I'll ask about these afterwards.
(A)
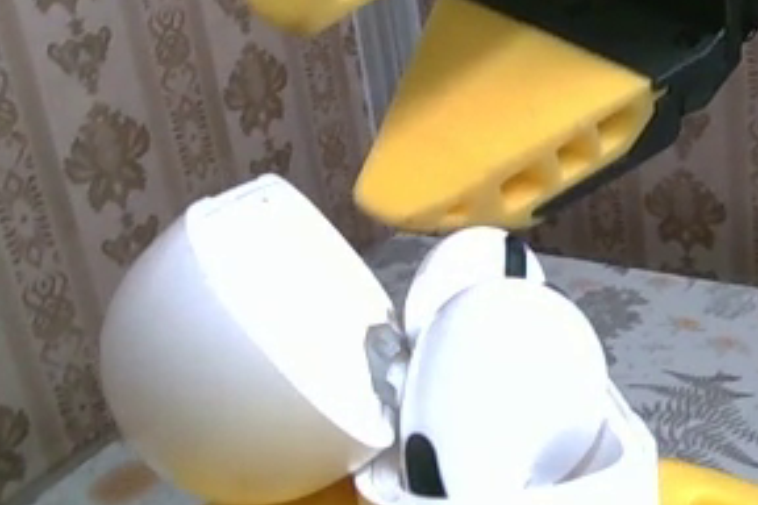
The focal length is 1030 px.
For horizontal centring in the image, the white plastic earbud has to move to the left.
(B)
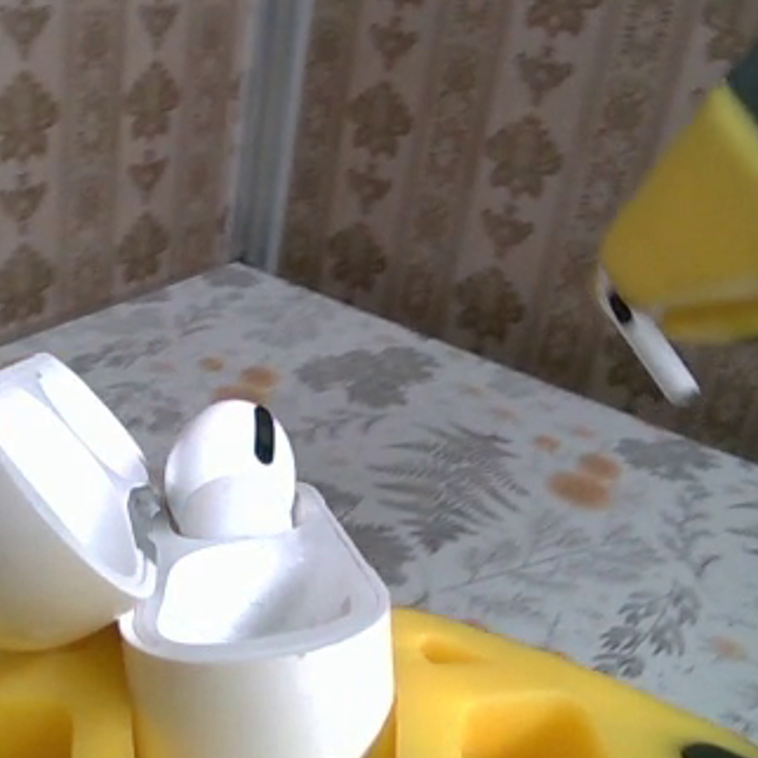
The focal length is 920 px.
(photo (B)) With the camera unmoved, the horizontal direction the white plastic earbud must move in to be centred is right.
